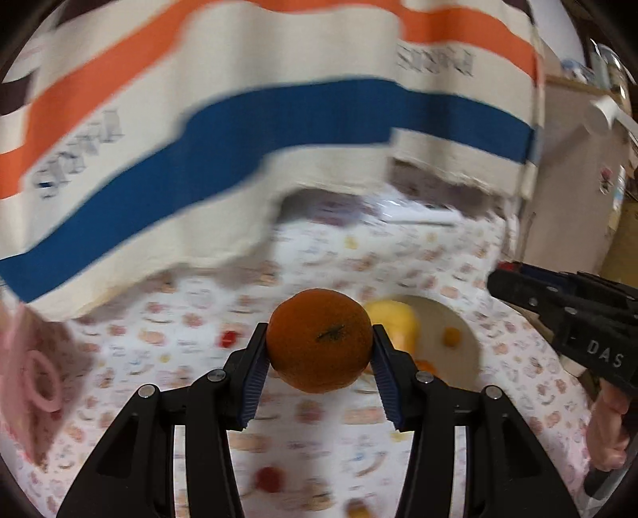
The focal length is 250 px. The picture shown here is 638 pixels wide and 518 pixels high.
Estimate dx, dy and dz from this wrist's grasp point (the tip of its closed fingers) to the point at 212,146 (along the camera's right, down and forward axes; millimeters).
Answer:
(-66, -110, 1)

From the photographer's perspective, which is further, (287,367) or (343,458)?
(343,458)

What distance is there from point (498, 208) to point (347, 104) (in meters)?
0.420

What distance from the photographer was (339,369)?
9.0 centimetres

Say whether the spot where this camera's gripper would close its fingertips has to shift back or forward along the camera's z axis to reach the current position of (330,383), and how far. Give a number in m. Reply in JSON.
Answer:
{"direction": "back", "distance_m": 0.040}

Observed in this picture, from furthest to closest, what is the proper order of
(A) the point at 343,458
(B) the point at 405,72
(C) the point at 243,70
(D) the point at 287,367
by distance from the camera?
(B) the point at 405,72 → (A) the point at 343,458 → (C) the point at 243,70 → (D) the point at 287,367

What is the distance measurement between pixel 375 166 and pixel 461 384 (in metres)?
0.276

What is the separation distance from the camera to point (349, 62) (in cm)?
14.9

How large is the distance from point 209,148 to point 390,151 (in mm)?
155

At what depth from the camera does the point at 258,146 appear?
0.157 metres

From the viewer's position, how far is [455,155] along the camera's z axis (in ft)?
0.812

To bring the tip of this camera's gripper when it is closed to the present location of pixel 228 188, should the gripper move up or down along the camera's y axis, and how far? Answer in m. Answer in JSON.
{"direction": "up", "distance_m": 0.085}

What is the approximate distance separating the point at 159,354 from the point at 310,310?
0.300 metres

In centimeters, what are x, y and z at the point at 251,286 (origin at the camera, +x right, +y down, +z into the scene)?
(-8.1, 2.5, 29.3)

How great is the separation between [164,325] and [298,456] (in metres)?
0.245

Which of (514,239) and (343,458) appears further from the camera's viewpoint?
(514,239)

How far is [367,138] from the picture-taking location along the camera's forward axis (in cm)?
18.4

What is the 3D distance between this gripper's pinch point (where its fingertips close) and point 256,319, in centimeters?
22.6

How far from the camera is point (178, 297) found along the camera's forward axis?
10.74 inches

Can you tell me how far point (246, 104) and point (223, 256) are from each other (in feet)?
0.354

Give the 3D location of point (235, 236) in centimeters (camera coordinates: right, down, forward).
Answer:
(-5.8, -2.0, 16.4)

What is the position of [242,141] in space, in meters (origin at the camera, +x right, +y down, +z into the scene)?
(-0.050, -0.082, 0.141)

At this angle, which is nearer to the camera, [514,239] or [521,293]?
[521,293]

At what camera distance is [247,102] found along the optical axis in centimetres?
13.1

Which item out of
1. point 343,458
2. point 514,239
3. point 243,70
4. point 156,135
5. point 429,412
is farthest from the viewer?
point 514,239

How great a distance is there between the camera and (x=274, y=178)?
0.203 metres

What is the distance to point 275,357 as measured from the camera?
0.095 metres
